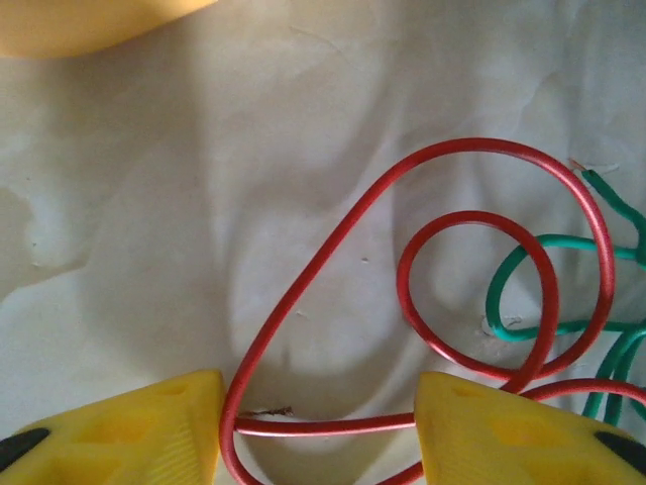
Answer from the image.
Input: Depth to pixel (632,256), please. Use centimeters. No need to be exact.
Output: Roughly 12 cm.
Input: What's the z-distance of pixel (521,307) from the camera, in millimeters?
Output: Roughly 109 mm.
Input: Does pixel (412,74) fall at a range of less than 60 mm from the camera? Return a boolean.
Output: False
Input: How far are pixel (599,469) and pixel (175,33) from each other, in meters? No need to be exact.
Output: Somewhere around 0.12 m.
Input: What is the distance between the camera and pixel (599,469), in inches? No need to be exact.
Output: 2 in.
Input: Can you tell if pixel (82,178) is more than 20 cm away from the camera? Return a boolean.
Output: False
